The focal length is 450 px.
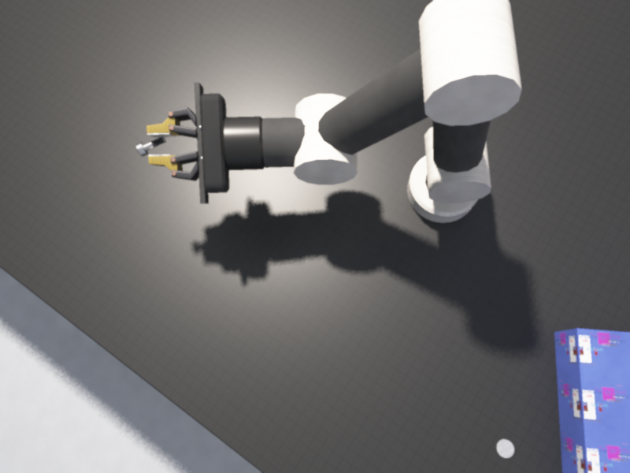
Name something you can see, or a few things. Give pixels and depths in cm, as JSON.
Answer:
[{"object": "bolt", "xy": [148, 146], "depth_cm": 50.6}, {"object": "coin", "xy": [505, 448], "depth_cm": 53.9}]

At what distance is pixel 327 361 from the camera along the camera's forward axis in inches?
22.89

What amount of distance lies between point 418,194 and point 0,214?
60.9 centimetres

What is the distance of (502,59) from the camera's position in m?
0.32

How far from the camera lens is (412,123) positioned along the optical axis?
414 millimetres

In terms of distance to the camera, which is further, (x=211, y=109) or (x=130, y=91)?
(x=130, y=91)

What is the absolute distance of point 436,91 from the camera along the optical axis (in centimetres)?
33.7

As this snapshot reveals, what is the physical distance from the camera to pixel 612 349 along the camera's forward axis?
508 mm

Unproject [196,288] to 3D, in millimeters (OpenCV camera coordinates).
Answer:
(-163, 72, 619)

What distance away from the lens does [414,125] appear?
0.67 meters

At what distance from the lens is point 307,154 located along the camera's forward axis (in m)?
0.48

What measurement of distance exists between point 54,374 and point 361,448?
1181 millimetres

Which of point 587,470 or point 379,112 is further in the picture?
point 587,470

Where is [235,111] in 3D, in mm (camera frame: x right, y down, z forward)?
(-121, -191, 692)

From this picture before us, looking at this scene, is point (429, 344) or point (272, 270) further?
point (272, 270)

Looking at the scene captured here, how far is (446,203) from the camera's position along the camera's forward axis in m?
0.59

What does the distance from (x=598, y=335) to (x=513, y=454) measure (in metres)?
0.17

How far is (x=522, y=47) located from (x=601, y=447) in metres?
0.56
